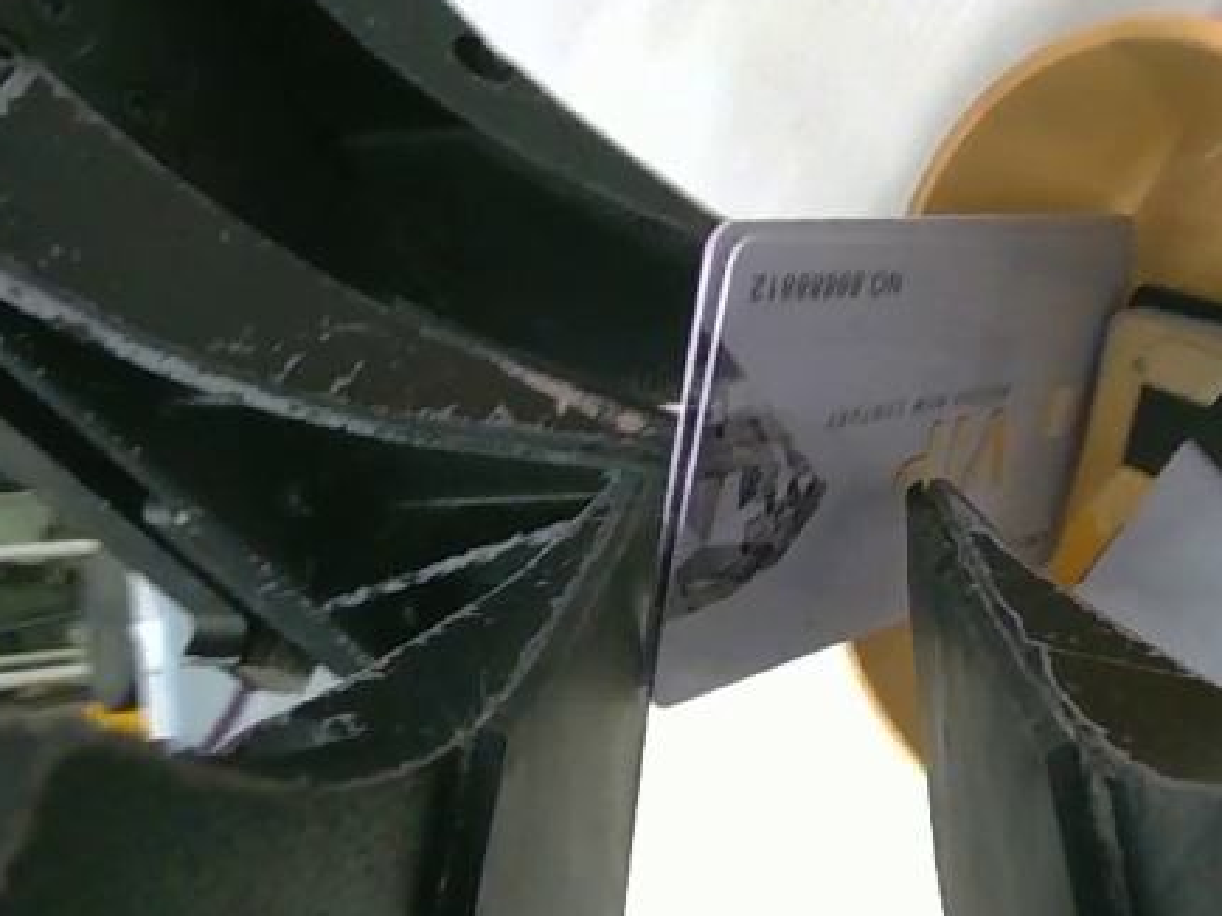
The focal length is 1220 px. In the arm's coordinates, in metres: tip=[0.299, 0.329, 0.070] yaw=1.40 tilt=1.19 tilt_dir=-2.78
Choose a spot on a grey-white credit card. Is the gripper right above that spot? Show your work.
Grey-white credit card: pixel (894, 332)
Going straight down, the gripper lands at: (1045, 484)
Error right in the image ≈ 0.016 m (measured in the arm's xy plane; from this camera angle, the point appears left of the landing spot)
Error up in the image ≈ 0.020 m
Image right, in the arm's axes = (cos(yaw), sin(yaw)) = (cos(1.40), sin(1.40)) = (0.170, 0.985)
Image up, in the arm's axes = (-sin(yaw), cos(yaw)) = (-0.985, 0.170)
Move = error right × image right + error up × image up = 0.016 × (0.170, 0.985) + 0.020 × (-0.985, 0.170) = (-0.017, 0.019) m
New position = tip + move = (0.299, 0.329) + (-0.017, 0.019) = (0.282, 0.348) m
Length of the move = √((-0.017)² + 0.019²) = 0.025 m
Lined up (within 0.02 m)? 0.025 ≥ 0.02, so no
